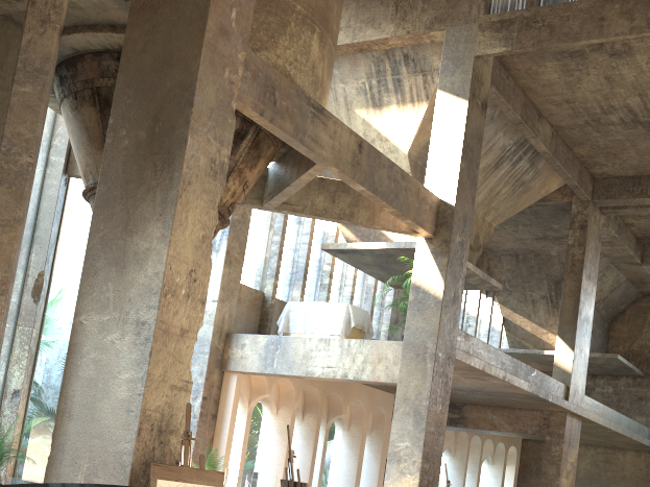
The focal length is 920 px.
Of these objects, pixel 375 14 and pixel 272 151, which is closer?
pixel 272 151

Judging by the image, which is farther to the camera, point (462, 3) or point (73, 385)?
point (462, 3)

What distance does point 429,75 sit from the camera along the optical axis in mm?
16830

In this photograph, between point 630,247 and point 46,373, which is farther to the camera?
point 46,373

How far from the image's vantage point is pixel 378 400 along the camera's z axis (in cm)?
2132

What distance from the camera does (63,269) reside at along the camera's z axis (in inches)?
2198

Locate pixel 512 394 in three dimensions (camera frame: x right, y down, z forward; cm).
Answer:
(387, 310, 1858)

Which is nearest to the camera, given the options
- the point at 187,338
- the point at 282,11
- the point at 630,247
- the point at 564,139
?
the point at 187,338

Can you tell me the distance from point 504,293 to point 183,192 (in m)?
20.4

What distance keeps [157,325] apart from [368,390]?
13.2 meters

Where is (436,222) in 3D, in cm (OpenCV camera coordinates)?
(181, -32, 1499)

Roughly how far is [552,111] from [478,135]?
350 cm

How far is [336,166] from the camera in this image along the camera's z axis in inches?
491

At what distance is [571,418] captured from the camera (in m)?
20.5

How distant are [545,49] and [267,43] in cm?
547

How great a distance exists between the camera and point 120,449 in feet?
26.5

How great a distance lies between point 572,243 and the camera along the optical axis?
21.4 meters

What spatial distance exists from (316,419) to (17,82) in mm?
11689

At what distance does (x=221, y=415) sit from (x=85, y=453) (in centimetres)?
867

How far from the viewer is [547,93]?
17796 mm

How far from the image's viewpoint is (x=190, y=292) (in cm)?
866

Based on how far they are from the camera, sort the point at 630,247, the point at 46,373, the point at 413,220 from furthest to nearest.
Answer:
the point at 46,373, the point at 630,247, the point at 413,220

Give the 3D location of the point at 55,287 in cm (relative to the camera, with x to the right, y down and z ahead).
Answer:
(-1580, 262, 5421)
